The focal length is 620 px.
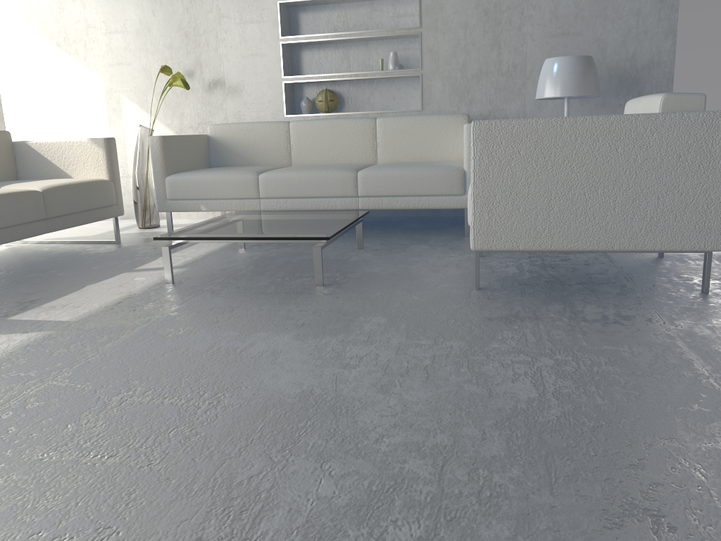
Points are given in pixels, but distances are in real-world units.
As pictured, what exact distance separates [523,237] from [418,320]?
1.63 ft

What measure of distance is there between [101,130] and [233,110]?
1037 mm

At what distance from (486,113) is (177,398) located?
3105mm

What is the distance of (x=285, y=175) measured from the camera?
136 inches

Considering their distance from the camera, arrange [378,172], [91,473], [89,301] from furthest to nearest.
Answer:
[378,172], [89,301], [91,473]

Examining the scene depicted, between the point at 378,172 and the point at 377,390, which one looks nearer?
the point at 377,390

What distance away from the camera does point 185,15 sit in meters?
4.23

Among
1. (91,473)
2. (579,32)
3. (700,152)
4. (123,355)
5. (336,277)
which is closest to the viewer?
(91,473)

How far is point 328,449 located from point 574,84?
284cm

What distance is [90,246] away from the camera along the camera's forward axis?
3.48 meters

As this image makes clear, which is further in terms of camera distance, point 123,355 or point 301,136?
point 301,136

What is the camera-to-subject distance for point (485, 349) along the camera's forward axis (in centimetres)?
164

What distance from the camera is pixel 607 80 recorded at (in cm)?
378

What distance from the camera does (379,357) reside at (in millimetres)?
1618

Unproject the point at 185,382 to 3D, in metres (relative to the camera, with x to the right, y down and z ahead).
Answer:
(-0.42, 0.27, 1.50)

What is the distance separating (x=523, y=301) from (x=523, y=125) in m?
0.57

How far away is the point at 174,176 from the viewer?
360 cm

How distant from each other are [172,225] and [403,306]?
209 centimetres

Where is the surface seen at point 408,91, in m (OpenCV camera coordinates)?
(0.32, -1.22, 4.24)

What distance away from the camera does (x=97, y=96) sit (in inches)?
177

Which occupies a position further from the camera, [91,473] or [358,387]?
[358,387]

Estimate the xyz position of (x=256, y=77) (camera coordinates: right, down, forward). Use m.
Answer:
(-0.70, -1.31, 4.22)

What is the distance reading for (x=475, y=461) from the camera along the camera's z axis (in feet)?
3.61
